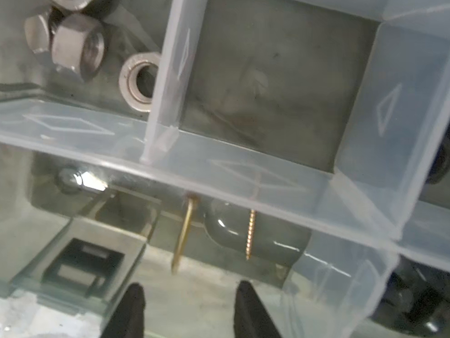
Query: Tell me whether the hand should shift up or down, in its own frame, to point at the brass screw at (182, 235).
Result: down
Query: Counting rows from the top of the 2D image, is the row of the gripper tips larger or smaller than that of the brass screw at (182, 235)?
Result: larger
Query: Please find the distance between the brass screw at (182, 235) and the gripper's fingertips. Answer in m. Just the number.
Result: 0.061
